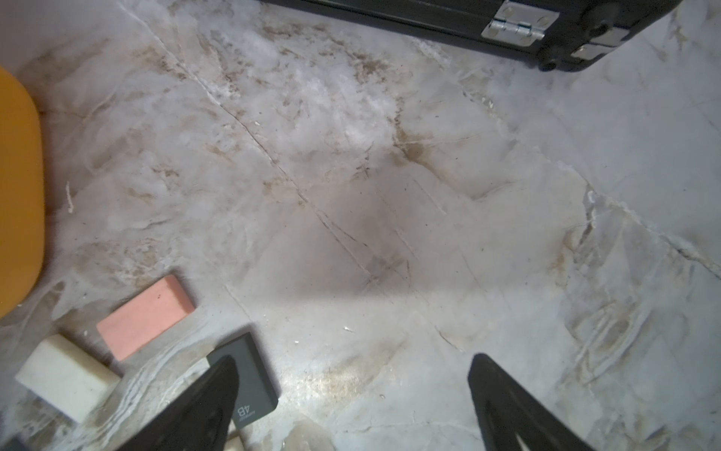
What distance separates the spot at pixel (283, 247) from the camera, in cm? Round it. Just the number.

16

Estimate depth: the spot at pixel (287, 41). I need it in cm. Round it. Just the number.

17

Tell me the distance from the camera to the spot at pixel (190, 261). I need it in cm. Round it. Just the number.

16

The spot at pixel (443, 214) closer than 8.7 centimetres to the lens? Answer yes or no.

no

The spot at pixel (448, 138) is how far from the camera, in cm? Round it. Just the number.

17

